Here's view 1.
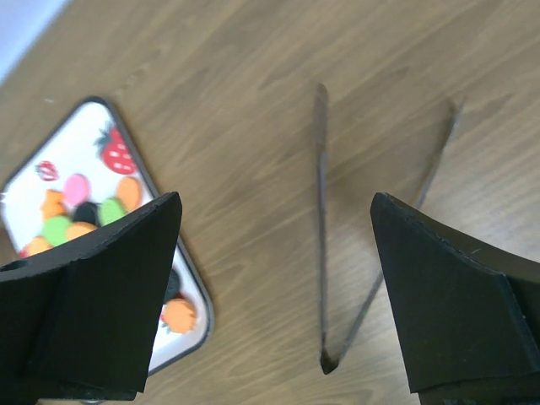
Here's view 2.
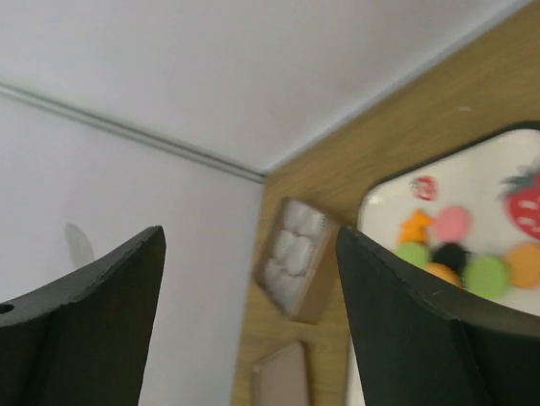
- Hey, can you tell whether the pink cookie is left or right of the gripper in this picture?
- right
